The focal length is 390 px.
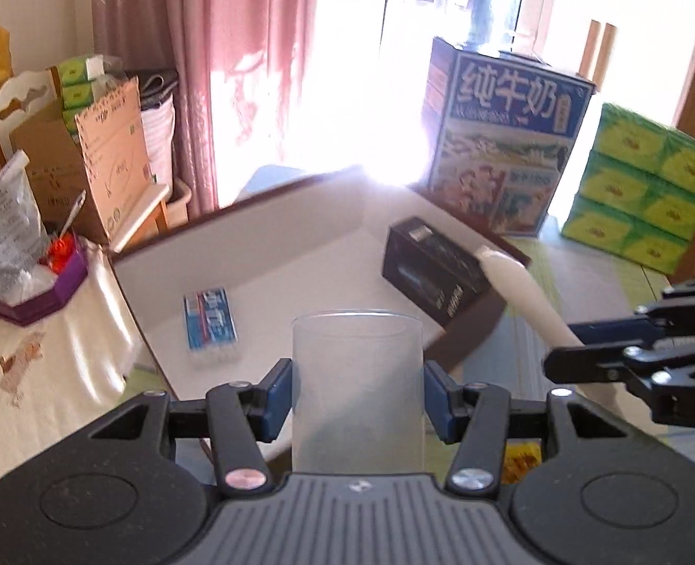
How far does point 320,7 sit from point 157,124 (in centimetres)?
72.7

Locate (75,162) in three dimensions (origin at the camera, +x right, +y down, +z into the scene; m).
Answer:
(-0.717, -0.307, 0.799)

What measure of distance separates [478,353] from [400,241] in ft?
0.52

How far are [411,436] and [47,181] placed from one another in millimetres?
1148

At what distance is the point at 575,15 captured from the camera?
821 mm

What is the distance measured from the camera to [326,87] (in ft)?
4.60

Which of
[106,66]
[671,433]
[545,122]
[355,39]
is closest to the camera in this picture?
[671,433]

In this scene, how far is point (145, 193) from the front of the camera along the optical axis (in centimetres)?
120.9

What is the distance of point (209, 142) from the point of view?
148.2 cm

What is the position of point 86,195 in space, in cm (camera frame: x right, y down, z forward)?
(-71.4, -23.1, 86.5)

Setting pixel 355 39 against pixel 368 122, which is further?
pixel 368 122

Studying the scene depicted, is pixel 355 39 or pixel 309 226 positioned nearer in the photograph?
pixel 309 226

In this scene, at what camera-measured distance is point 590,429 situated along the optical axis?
0.08 metres

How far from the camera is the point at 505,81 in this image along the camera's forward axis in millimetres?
412

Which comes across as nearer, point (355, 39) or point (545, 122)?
point (545, 122)

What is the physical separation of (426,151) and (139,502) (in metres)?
0.53

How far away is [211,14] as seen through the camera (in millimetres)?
1129

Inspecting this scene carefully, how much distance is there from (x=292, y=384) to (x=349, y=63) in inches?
61.48

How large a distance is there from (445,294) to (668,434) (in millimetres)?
355

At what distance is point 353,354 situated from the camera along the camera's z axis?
0.13 m

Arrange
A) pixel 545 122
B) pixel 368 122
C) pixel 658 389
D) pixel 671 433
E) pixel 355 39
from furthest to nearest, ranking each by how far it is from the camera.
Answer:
pixel 368 122, pixel 355 39, pixel 545 122, pixel 671 433, pixel 658 389

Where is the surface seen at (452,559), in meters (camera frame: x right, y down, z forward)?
(0.014, 0.038, 0.042)

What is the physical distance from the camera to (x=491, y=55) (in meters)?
0.39
